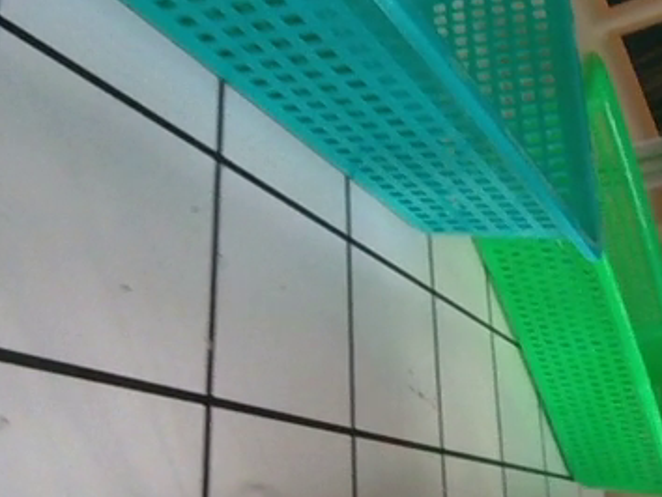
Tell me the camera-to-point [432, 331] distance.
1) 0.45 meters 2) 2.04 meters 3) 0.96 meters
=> 1
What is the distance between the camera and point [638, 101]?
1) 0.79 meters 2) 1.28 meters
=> 1
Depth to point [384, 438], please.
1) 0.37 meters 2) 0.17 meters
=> 1
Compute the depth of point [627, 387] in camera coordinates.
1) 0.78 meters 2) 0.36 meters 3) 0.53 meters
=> 3
